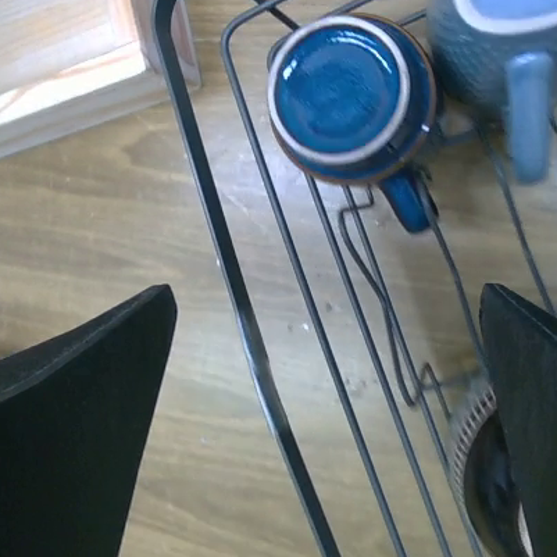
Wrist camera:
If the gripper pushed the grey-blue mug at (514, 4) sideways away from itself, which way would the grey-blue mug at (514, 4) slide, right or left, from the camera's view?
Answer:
right
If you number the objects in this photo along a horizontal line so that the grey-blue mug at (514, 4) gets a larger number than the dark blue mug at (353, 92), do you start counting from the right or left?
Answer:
left
